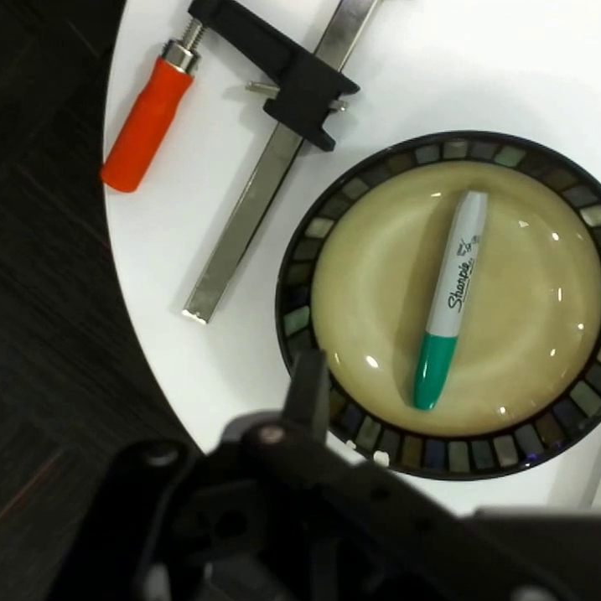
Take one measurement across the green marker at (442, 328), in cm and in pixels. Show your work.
Physical size ≈ 12.9 cm
Edges: (423, 410), (475, 191)
Size in pixels = √((475 − 423)² + (410 − 191)²) = 225 px
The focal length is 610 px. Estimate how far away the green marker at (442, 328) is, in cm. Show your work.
Depth = focal length × physical size / size in pixels = 610 × 12.9 / 225 = 35.0 cm
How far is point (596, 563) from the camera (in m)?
0.09
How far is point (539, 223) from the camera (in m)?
0.36
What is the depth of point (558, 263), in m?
0.36
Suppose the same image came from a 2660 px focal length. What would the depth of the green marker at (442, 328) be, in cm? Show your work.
Depth = focal length × physical size / size in pixels = 2660 × 12.9 / 225 = 152.5 cm
